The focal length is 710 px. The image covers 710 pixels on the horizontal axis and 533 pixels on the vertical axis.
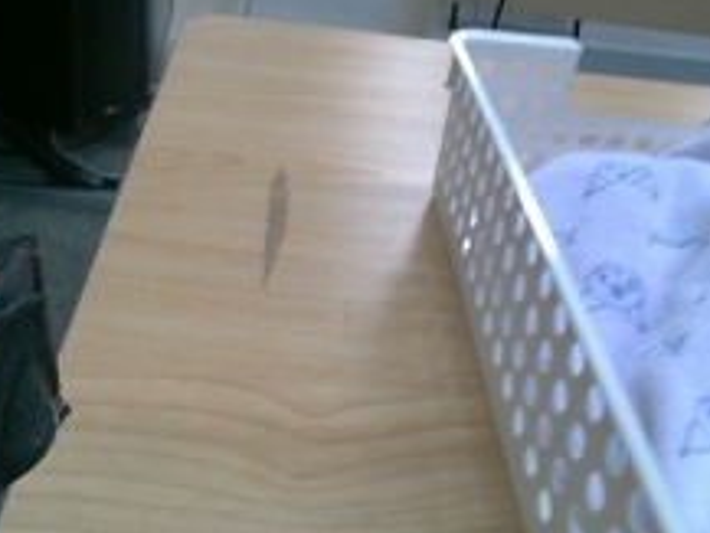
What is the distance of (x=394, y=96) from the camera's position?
0.45 metres

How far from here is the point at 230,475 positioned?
227mm

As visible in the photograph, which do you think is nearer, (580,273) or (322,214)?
(580,273)

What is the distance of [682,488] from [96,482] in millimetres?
172

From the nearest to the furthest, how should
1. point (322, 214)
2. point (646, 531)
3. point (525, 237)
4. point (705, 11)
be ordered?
point (646, 531) → point (525, 237) → point (322, 214) → point (705, 11)

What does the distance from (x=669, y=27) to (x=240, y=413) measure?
64.48 inches

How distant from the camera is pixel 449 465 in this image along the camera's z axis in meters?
0.24

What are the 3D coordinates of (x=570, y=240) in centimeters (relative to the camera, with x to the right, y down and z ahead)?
(8.5, -1.1, 28.5)

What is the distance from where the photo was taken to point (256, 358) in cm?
26.7

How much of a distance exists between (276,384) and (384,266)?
0.279 feet

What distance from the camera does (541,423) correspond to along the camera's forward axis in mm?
212

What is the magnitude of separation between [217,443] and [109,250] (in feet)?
0.36

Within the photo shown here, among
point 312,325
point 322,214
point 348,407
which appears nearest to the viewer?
point 348,407

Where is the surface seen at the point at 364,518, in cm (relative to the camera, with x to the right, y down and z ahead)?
(0.3, 7.8, 22.4)

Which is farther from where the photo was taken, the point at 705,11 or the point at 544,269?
the point at 705,11

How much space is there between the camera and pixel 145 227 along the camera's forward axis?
31.4 centimetres

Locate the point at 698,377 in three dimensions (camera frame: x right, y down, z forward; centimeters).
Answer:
(10.6, 3.4, 22.3)

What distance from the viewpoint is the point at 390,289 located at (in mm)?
307

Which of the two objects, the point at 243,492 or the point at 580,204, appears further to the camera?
the point at 580,204

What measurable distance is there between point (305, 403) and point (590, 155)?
6.47 inches

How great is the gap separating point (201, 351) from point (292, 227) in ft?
0.29

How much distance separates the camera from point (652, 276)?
0.27 metres

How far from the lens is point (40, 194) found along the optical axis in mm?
1356
